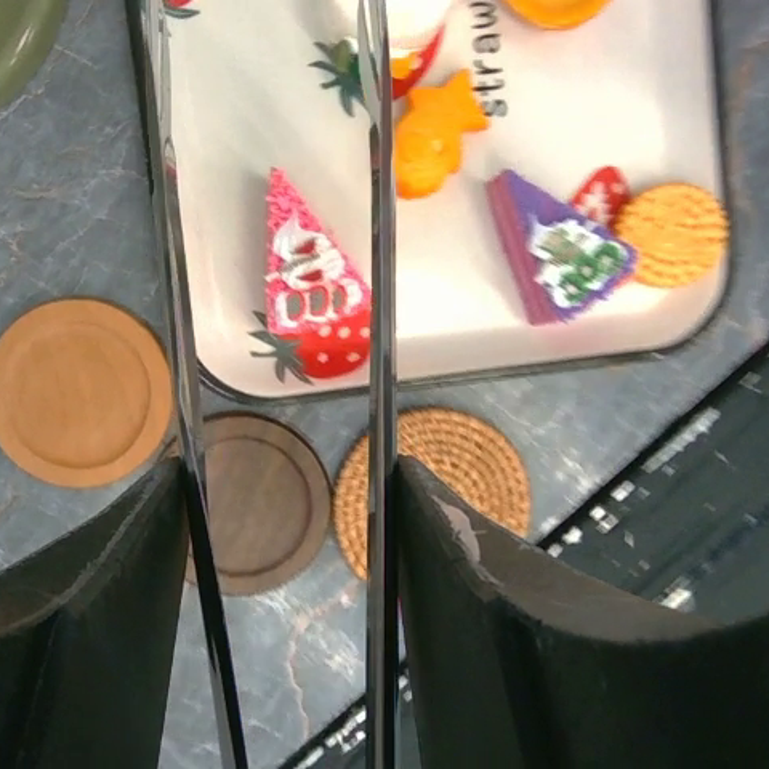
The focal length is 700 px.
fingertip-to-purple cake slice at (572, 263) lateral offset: 12.0cm to the right
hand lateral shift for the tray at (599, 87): 14.7cm to the right
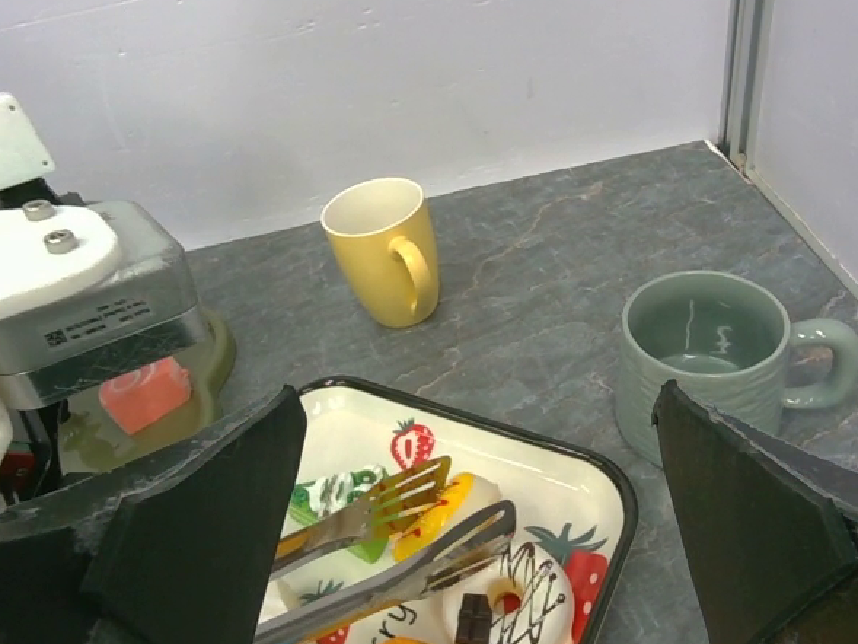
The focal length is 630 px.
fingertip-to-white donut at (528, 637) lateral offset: 2.2cm to the right
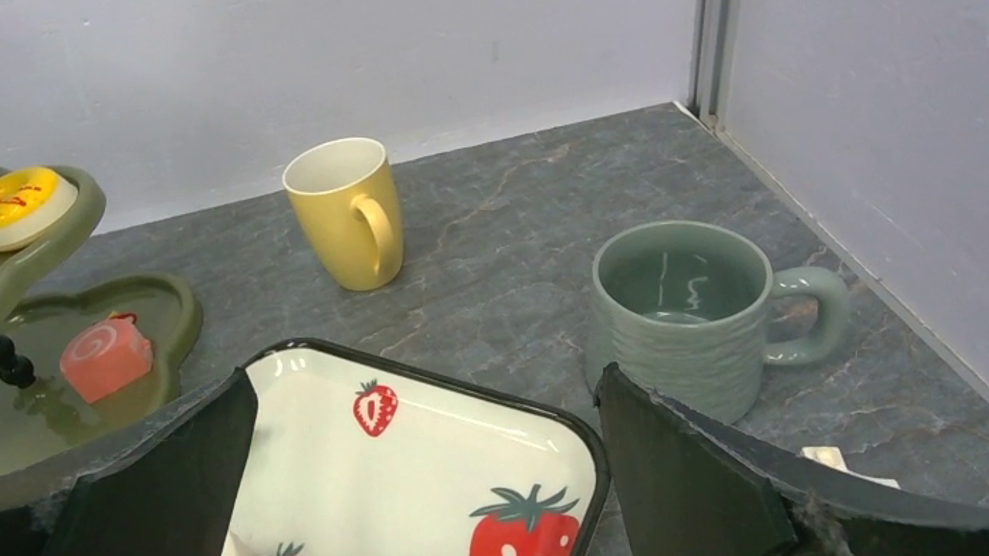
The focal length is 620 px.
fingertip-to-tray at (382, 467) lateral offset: 2.8cm to the left
